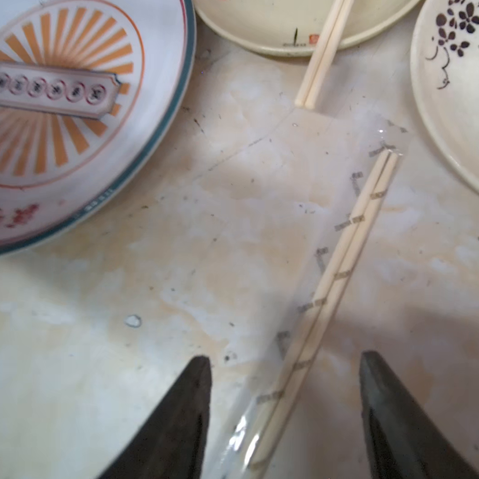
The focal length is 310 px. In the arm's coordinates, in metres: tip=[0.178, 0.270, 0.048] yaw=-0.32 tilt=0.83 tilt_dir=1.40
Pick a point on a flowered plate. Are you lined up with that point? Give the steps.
Flowered plate: pixel (68, 16)
Where the gripper would land, going straight down: (298, 366)
Gap right in the image: about -0.150 m
Gap up in the image: about 0.194 m
Image right, in the arm's axes = (cos(yaw), sin(yaw)) = (cos(-0.32), sin(-0.32)) = (0.949, -0.315)
Image up, in the arm's axes = (-sin(yaw), cos(yaw)) = (0.315, 0.949)
Move = gap right * image right + gap up * image up = -0.150 * (0.949, -0.315) + 0.194 * (0.315, 0.949) = (-0.081, 0.231) m
Goal = tip + move = (0.178, 0.270) + (-0.081, 0.231) = (0.097, 0.501) m
Length of the move = sqrt((-0.081)^2 + 0.231^2) = 0.245 m
Lined up (within 0.02 m)? 0.245 >= 0.02, so no
